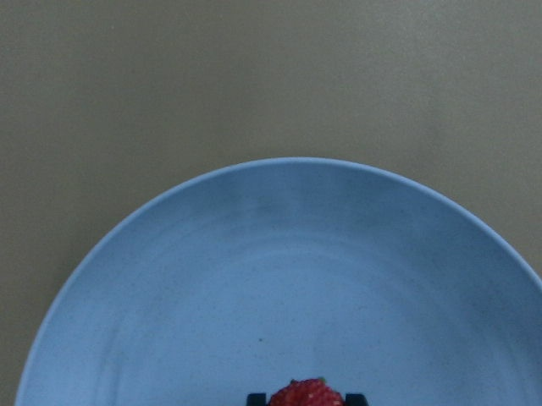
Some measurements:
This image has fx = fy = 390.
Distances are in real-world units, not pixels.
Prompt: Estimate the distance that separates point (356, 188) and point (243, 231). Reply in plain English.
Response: Straight line: 5.4 centimeters.

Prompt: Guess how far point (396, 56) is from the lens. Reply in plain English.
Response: About 20.0 centimeters.

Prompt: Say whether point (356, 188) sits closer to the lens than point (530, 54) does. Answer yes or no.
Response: yes

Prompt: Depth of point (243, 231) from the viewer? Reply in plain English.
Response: It's 17.8 centimeters away.

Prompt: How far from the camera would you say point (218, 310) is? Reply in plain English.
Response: About 17.8 centimeters from the camera.

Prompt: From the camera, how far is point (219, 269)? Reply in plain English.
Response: Depth: 18.0 centimeters.

